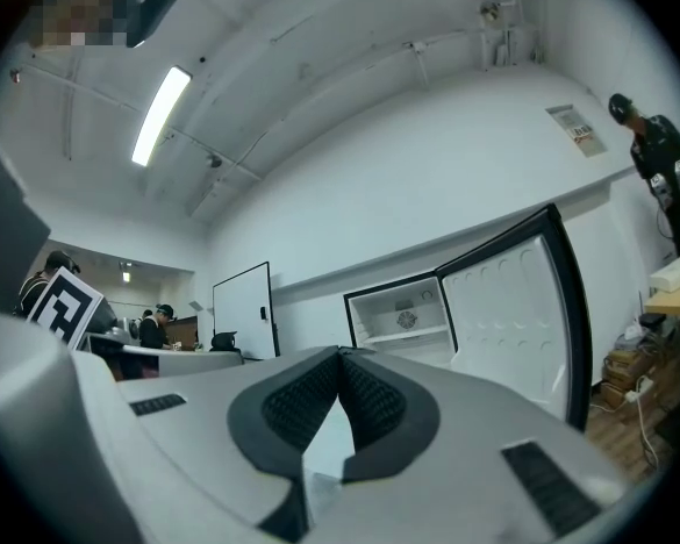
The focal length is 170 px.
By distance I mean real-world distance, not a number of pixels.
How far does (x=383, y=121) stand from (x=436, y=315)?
1698 mm

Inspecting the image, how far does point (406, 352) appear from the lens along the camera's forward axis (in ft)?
2.653

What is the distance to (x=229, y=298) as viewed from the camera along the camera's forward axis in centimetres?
187.6

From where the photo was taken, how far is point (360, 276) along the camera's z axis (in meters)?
1.375

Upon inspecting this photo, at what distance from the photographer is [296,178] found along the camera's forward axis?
1746 mm

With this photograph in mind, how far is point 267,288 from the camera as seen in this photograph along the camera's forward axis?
1.534 m

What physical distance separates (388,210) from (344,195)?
1.403ft

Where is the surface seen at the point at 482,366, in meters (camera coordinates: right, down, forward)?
(0.389, 0.265, 0.375)

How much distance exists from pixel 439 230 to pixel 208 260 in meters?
3.423

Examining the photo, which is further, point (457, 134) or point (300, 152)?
point (300, 152)

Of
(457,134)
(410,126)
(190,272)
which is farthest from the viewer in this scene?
(190,272)

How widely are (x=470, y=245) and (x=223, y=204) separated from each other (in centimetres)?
336.9

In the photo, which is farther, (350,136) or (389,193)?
(350,136)

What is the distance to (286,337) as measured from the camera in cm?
171.2

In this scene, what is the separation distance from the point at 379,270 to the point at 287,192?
4.360 ft

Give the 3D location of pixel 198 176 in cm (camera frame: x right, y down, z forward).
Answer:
(-213.8, -140.8, 197.2)

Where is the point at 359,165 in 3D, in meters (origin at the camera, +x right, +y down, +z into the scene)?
(0.174, -0.920, 1.361)

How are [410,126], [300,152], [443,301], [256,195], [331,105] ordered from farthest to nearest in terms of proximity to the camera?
[256,195], [300,152], [331,105], [410,126], [443,301]

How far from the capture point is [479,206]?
35.15 inches

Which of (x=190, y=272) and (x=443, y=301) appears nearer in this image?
(x=443, y=301)

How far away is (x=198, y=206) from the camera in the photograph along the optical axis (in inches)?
94.43

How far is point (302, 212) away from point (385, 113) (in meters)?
1.283

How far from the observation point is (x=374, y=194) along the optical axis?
49.77 inches
